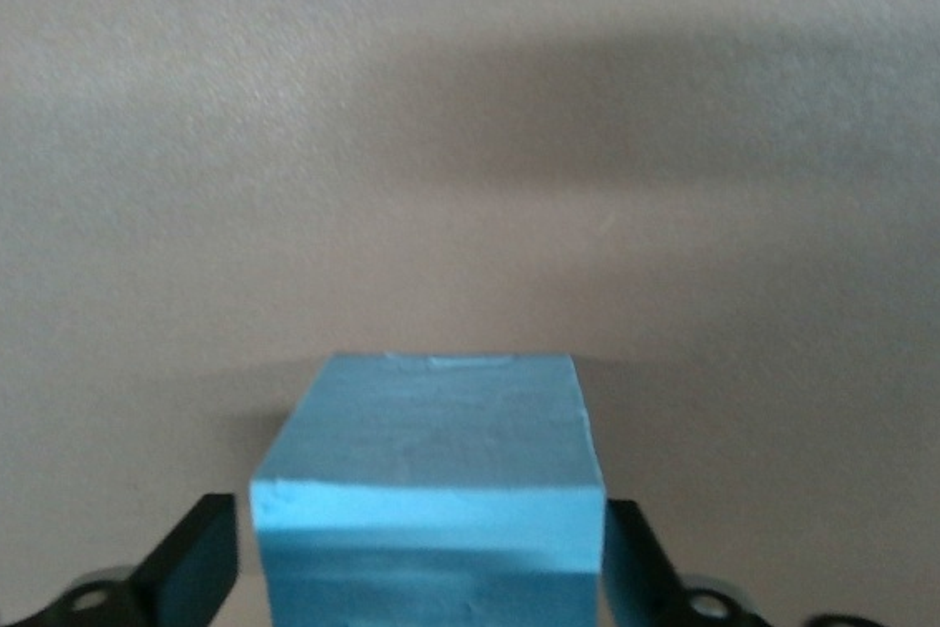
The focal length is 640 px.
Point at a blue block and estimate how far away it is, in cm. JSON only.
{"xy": [428, 488], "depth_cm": 10.0}
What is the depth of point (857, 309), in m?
0.145
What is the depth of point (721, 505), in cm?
16.1
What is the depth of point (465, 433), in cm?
11.7
